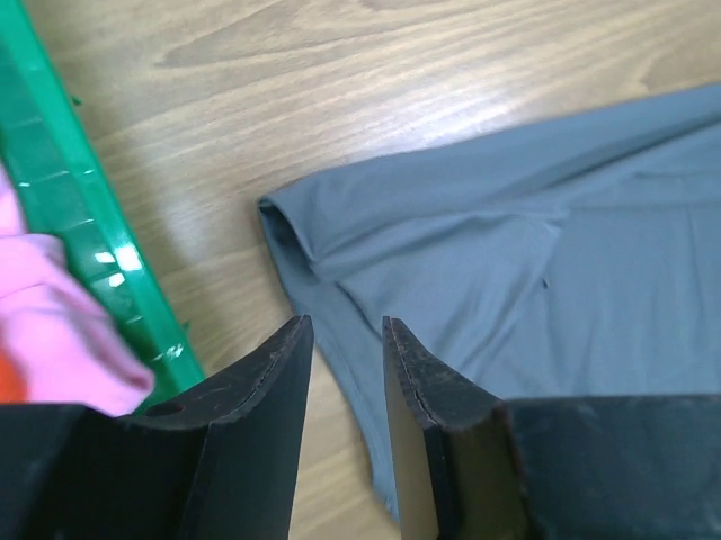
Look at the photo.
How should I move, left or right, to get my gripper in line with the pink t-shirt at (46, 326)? left
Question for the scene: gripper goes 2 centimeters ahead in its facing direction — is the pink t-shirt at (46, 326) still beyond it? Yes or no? yes
